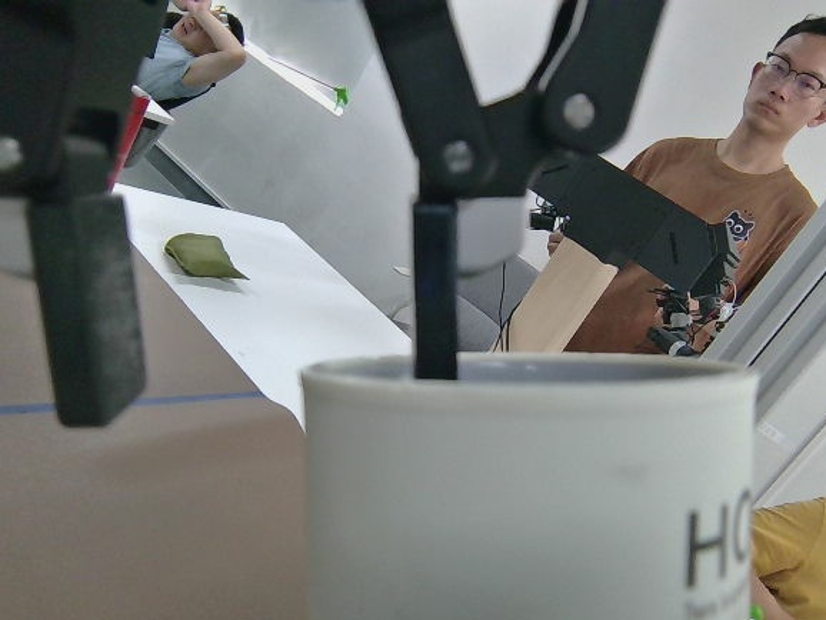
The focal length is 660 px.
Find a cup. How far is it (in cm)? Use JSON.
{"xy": [532, 520], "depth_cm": 10.3}
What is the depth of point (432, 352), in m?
0.126
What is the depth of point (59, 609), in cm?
42.2
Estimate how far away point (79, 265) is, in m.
0.115
